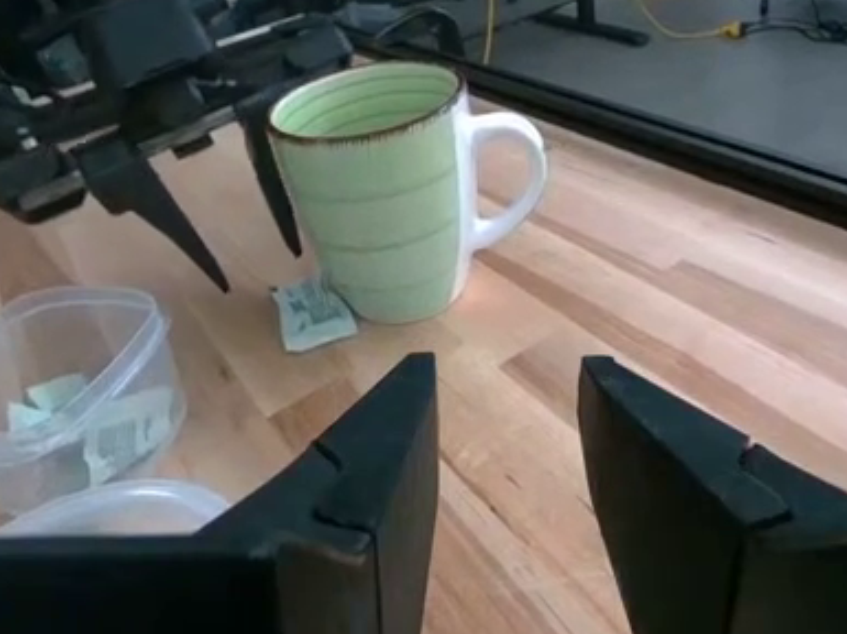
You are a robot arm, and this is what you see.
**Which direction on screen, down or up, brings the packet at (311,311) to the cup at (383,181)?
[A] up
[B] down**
[A] up

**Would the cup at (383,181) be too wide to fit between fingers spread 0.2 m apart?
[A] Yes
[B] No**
[B] No

